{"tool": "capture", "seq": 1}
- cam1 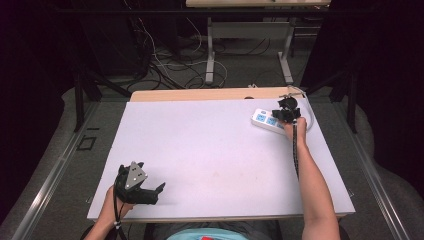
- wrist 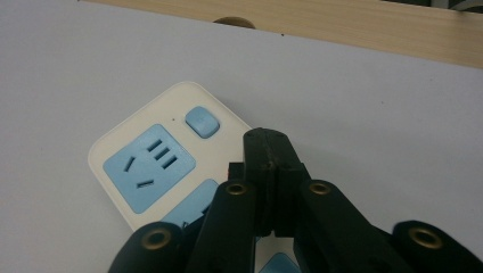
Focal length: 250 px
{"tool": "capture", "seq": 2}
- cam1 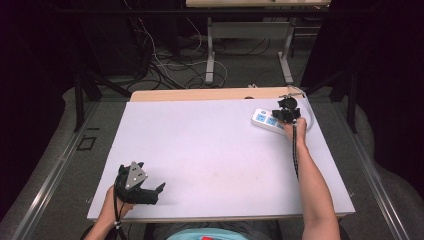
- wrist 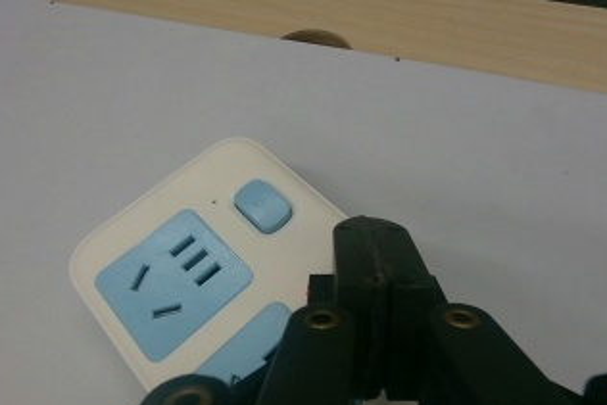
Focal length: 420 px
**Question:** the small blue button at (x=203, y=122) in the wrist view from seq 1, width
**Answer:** 1.2 centimeters

